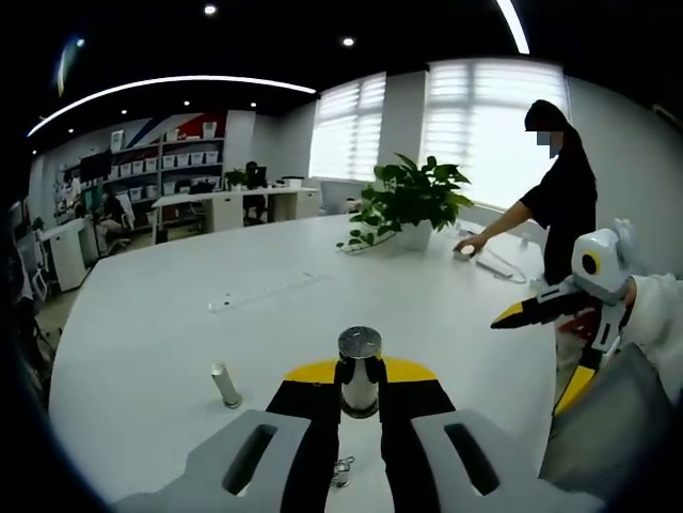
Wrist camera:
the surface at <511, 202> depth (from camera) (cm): 187.8
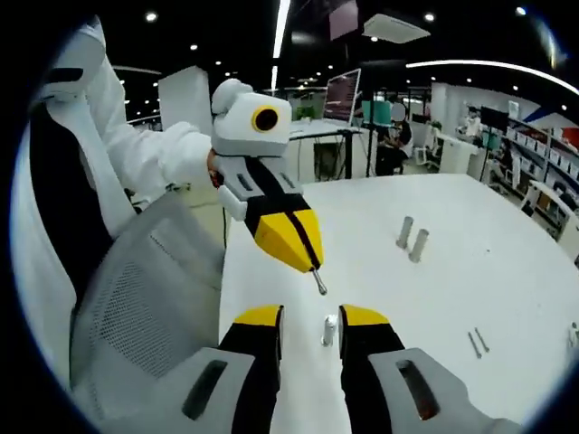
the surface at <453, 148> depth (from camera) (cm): 228.8
